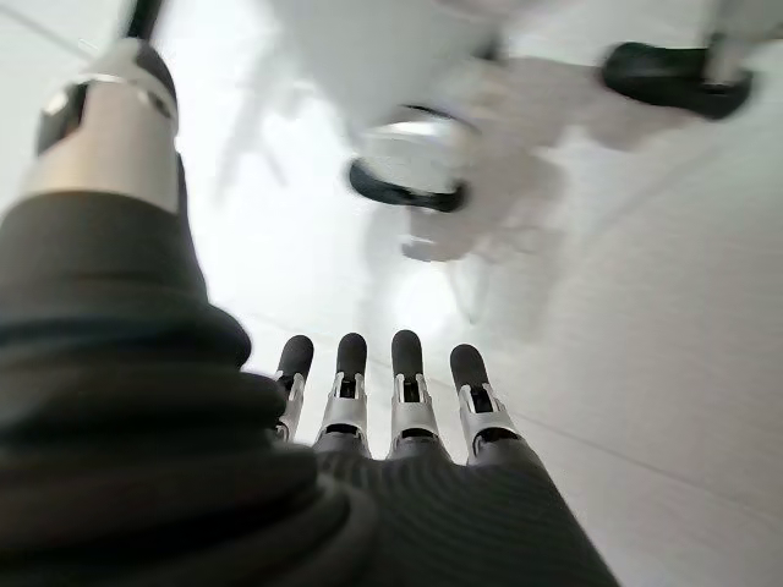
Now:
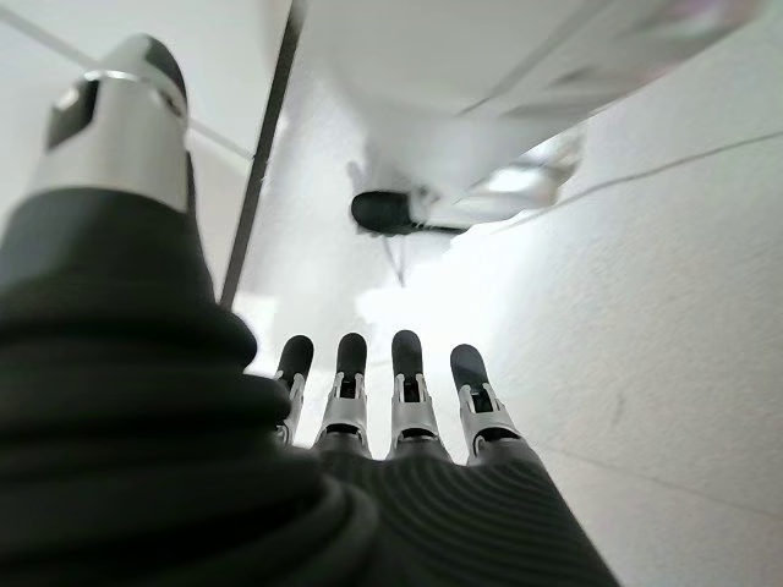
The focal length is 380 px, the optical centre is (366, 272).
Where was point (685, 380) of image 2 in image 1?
[514, 298]
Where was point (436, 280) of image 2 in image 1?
[290, 200]
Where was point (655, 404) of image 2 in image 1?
[485, 320]
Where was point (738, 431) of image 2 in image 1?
[564, 348]
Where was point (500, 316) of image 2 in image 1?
[349, 236]
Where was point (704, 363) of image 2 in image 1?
[531, 282]
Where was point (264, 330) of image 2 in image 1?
hidden
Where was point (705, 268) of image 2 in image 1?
[535, 191]
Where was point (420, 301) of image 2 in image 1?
[274, 219]
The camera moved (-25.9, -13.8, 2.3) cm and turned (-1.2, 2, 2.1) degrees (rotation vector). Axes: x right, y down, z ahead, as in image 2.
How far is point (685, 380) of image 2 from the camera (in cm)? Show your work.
Match in image 1: (514, 298)
Lens distortion: too large to triangulate
Estimated depth ~ 57.5 cm
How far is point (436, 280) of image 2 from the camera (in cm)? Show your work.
Match in image 1: (290, 200)
Lens distortion: small
With the camera's turn undone = (290, 200) rotated by (1.2, -2, -2.1) degrees = (273, 194)
Disparity in x = 273 - 436 = -163 px
Pixels from centre = 273 - 366 = -93 px
Depth = (focal length * move right - pixels from centre * move ahead) / disparity = (380 * (-25.9) - (-93) * 2.3) / (-163) = (-9842 - (-213.9)) / (-163) = -9628.1 / (-163) = 59.1 cm
